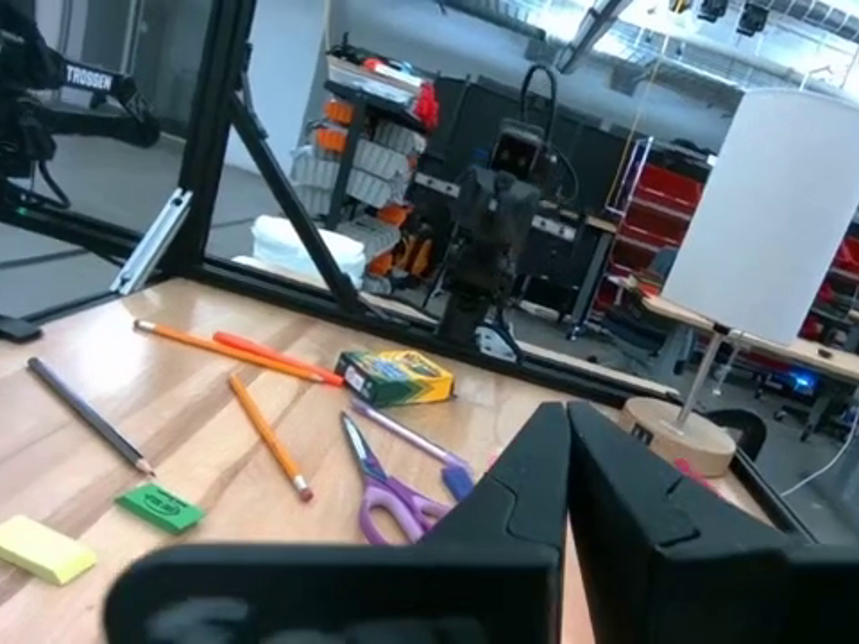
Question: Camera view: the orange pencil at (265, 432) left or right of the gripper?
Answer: Left for the orange pencil at (265, 432).

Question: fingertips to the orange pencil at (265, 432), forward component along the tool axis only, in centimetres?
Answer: 29.5 centimetres or so.

